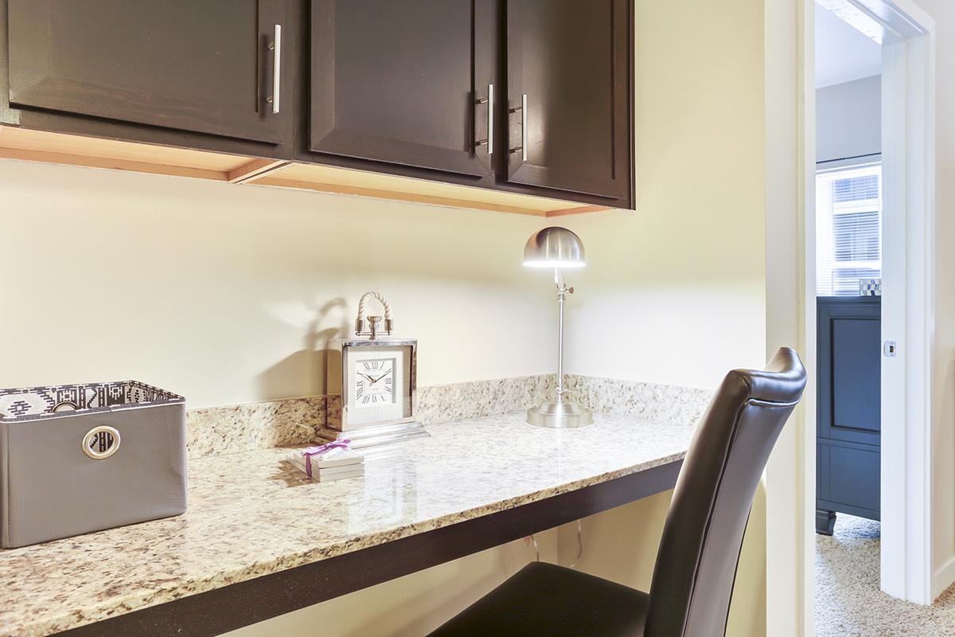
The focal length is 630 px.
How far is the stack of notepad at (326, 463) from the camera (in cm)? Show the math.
Endpoints: (293, 469), (364, 461)
Actual span ~ 14.2 cm
Span in the image = sqrt((364 - 293)**2 + (469 - 461)**2) = 71 px
Depth = focal length * actual span / span in the image = 630 * 14.2 / 71 = 126.0 cm
